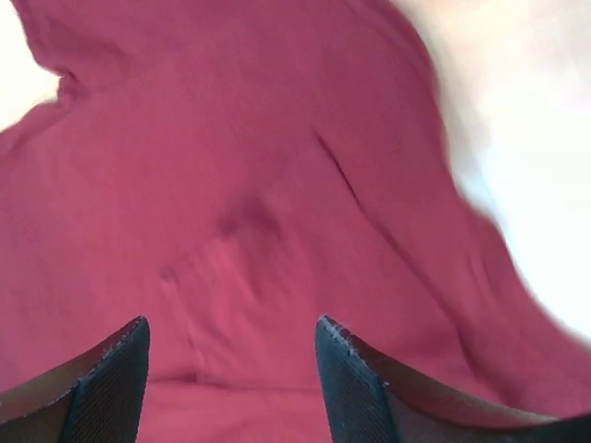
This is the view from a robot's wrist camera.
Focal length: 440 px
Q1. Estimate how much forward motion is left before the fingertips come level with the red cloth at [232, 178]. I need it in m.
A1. ~0.169 metres

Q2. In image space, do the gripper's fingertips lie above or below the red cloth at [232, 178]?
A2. below

